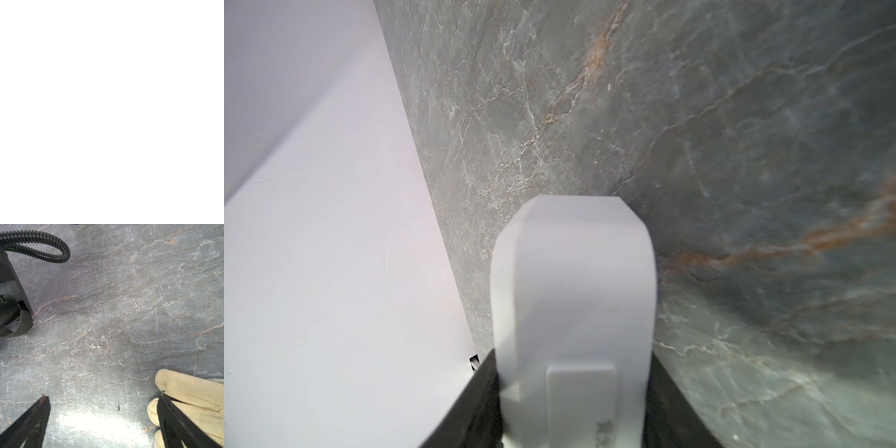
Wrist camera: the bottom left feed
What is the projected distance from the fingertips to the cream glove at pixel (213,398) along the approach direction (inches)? about 1.9in
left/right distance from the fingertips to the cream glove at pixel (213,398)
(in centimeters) right: 14.4cm
